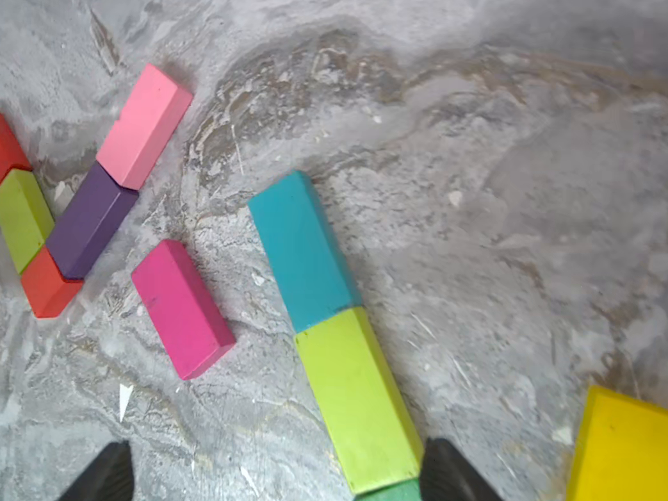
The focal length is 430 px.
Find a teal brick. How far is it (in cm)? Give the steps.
Pixel: (302, 248)
Edge pixels: (274, 184), (329, 318)
Apparent span = √((329 - 274)² + (318 - 184)²) = 145 px
Real span ≈ 6.0 cm
Distance from the camera = focal length × real span / apparent span = 430 × 6.0 / 145 = 17.8 cm
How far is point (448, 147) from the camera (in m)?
0.177
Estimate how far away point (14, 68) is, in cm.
31.9
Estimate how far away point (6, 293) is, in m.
0.297
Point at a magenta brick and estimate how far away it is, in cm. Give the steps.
Pixel: (182, 309)
Edge pixels: (153, 250), (211, 365)
Apparent span = √((211 - 153)² + (365 - 250)²) = 129 px
Real span ≈ 6.3 cm
Distance from the camera = focal length × real span / apparent span = 430 × 6.3 / 129 = 21.0 cm
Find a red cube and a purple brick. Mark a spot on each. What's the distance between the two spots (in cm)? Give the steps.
Red cube: at (48, 286), depth ≈ 25.5 cm
Purple brick: at (89, 222), depth ≈ 24.5 cm
Gap across the image ≈ 4.5 cm
Depth gap = 25.5 - 24.5 = 1.0 cm
Distance = √(gap across the image² + depth gap²) = √(4.5² + 1.0²) = 4.6 cm
